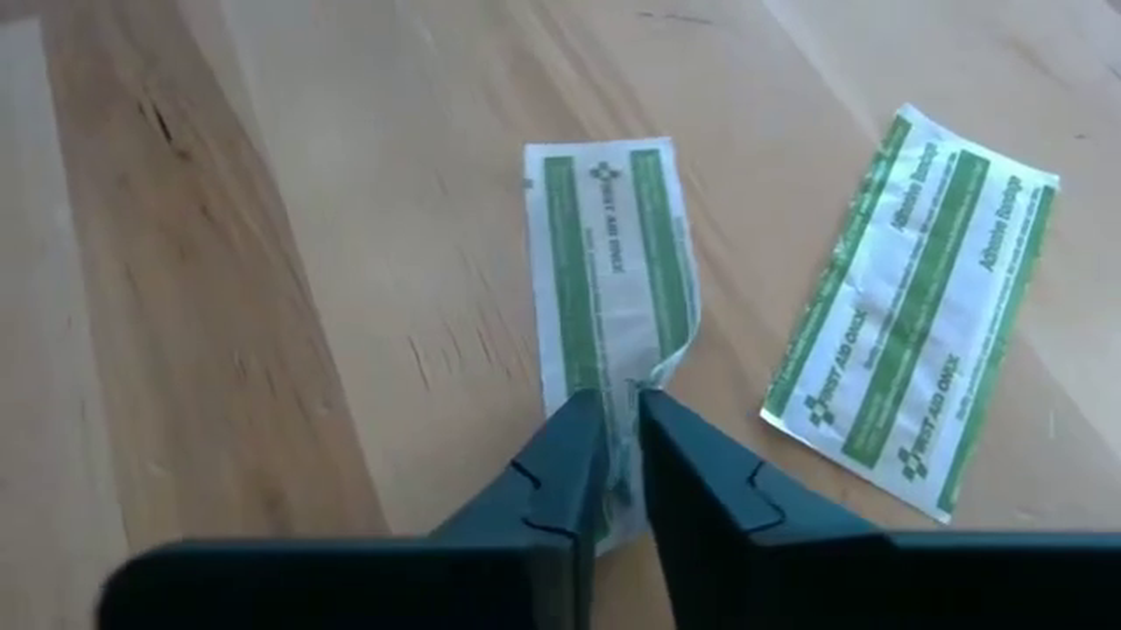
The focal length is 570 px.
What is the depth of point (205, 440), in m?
0.09
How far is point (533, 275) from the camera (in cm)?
9.6
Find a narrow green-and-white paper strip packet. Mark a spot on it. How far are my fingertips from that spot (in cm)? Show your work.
Where the fingertips would meet: at (627, 413), depth: about 10.9 cm
Narrow green-and-white paper strip packet: at (608, 263), depth: about 9.7 cm
Forward = object depth - fingertip depth = 9.7 - 10.9 = -1.2 cm
Right of the fingertips: about -0.4 cm
Down from the fingertips: about -2.8 cm
Total distance = sqrt(forward^2 + right^2 + down^2) = sqrt((-1.2)^2 + (-0.4)^2 + (-2.8)^2) = 3.1 cm
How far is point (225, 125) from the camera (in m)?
0.10
